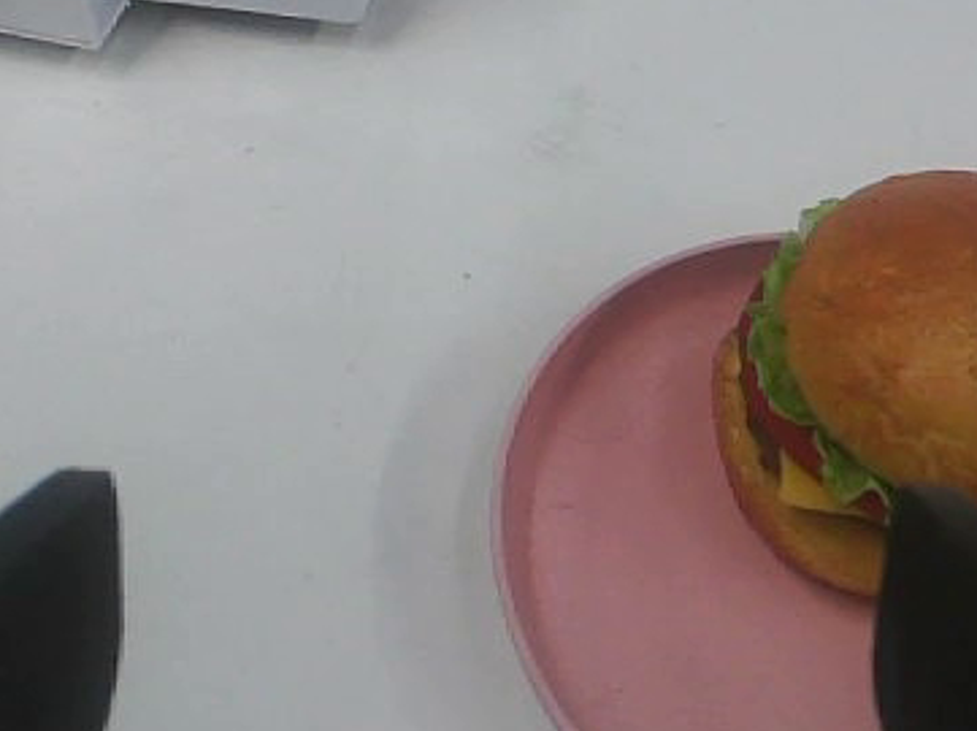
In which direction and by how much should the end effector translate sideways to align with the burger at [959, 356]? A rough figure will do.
11 cm to the right
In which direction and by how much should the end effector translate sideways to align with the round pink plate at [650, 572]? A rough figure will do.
4 cm to the right
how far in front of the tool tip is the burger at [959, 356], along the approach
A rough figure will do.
approximately 18 cm
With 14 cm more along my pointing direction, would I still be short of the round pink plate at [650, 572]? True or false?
true
